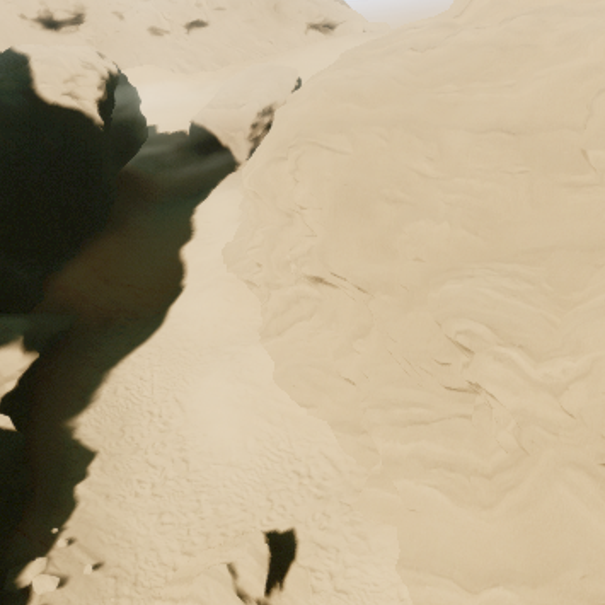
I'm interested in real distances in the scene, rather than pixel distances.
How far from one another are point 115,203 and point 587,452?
109 ft

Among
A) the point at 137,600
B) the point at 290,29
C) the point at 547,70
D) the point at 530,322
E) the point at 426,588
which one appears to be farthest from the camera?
the point at 290,29

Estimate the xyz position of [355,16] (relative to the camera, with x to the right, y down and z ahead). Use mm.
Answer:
(7242, -39113, 69234)

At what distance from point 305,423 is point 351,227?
7.48 m

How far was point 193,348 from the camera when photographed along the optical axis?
26.1 m

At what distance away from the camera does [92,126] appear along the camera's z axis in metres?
31.9

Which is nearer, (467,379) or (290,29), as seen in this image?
(467,379)

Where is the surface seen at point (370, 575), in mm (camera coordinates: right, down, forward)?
(1898, 7111, 15660)

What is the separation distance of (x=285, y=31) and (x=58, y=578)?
201 feet

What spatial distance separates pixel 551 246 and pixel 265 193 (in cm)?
1137

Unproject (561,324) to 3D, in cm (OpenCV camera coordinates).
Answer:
(647, 50, 1334)

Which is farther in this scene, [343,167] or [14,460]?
[14,460]

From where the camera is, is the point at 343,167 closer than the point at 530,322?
No

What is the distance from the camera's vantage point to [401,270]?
17124 mm

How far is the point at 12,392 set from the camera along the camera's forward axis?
72.7 ft

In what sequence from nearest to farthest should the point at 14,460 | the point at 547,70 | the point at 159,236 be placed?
the point at 547,70
the point at 14,460
the point at 159,236

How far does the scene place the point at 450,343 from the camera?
15.1 meters

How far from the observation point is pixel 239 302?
88.0 ft

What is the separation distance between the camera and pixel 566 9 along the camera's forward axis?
16188 mm

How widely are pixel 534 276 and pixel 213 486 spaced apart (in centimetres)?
1262

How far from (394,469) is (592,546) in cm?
564

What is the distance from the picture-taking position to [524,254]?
15034 millimetres

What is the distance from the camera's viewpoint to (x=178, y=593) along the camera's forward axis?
1601cm
